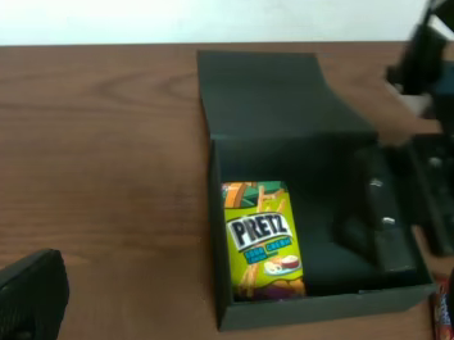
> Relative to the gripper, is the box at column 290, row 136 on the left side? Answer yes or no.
no
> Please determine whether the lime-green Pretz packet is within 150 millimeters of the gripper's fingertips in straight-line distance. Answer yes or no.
no
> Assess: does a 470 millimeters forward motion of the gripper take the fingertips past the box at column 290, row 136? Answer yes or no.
yes
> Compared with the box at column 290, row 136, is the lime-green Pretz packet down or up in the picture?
down
